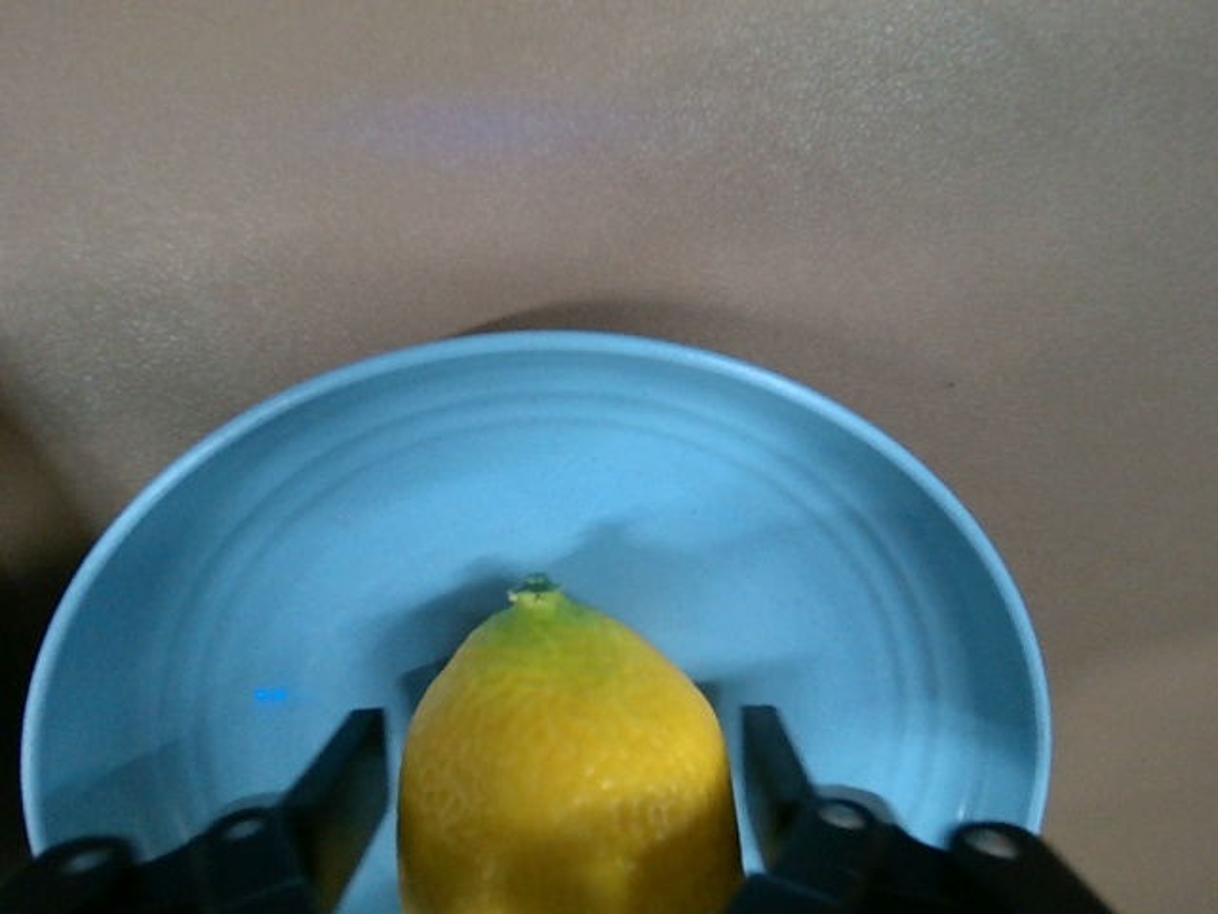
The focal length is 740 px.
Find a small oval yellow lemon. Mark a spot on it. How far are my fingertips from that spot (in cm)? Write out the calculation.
Where the fingertips would meet: pixel (565, 728), depth ≈ 16.4 cm
Small oval yellow lemon: pixel (564, 789), depth ≈ 10.3 cm
Forward = object depth - fingertip depth = 10.3 - 16.4 = -6.1 cm
Right of the fingertips ≈ 0.4 cm
Down from the fingertips ≈ -1.3 cm
Distance = √(forward² + right² + down²) = √((-6.1)² + 0.4² + (-1.3)²) = 6.2 cm
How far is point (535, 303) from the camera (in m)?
0.138
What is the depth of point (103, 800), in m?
0.139
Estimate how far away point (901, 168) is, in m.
0.134
